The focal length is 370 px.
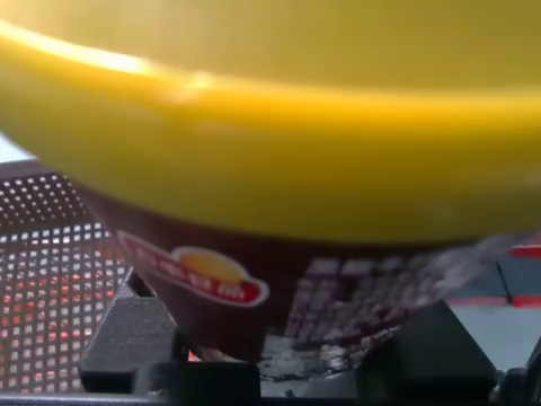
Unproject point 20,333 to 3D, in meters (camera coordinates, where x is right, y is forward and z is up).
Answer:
(-0.229, 0.313, -0.120)

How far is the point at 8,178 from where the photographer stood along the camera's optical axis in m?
0.311

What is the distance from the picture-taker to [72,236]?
1.183 feet

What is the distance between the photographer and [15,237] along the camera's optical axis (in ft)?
1.162

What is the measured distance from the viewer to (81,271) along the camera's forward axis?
346 mm

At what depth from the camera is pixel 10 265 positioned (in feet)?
1.113

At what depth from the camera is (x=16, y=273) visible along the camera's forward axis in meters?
0.335

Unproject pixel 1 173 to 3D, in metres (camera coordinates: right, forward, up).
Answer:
(-0.243, 0.309, 0.027)

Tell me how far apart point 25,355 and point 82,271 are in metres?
0.088

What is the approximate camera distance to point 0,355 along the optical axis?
0.303m

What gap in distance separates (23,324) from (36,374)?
0.048 m

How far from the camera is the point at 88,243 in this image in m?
0.361

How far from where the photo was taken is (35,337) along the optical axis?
314 mm

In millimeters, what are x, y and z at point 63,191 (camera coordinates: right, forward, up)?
(-201, 340, 12)
